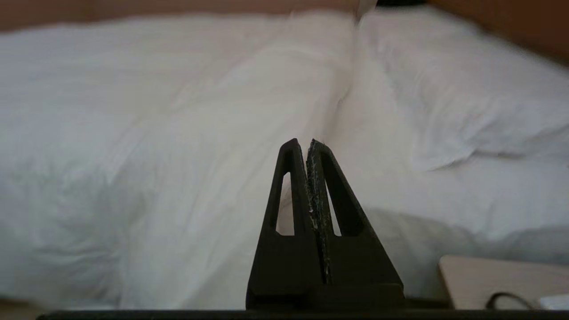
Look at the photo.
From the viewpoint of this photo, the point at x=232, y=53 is 1.119 meters away.
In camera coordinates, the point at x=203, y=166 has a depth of 0.493 meters.
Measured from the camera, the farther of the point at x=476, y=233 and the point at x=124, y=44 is the point at x=124, y=44.
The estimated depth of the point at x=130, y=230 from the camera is 0.553 meters.
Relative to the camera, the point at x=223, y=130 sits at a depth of 0.522 meters.
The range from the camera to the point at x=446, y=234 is 0.503 meters.
